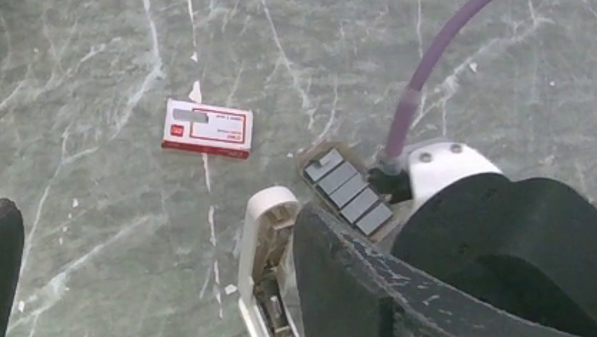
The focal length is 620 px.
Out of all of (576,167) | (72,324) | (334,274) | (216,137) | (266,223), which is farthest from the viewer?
(576,167)

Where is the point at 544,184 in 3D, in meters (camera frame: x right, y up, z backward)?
(0.081, -0.005, -0.227)

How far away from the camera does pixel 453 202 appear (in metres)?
0.258

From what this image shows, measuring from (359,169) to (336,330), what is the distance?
40.1 cm

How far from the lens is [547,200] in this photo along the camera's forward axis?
0.222m

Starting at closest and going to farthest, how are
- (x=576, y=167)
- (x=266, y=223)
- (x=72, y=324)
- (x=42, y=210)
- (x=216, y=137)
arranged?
(x=266, y=223) → (x=72, y=324) → (x=42, y=210) → (x=216, y=137) → (x=576, y=167)

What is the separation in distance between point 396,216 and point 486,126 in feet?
0.441

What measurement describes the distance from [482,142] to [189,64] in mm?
260

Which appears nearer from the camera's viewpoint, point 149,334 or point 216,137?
point 149,334

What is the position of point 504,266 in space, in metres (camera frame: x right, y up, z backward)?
(0.065, -0.032, -0.218)

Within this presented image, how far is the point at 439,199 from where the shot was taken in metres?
0.266

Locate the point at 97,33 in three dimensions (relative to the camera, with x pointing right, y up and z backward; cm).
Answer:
(-17.1, 11.5, -50.2)

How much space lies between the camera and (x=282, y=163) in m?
0.500

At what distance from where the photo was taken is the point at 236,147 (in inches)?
18.70

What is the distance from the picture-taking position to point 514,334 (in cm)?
8.1

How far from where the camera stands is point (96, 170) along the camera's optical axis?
0.450 metres

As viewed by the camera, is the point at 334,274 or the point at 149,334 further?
the point at 149,334

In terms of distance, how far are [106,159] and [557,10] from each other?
47.9 cm

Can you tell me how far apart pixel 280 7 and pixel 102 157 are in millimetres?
225

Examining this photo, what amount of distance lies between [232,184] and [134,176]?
0.075 metres

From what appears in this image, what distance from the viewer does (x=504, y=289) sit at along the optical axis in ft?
0.737

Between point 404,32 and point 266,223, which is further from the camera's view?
point 404,32

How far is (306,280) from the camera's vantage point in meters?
0.137
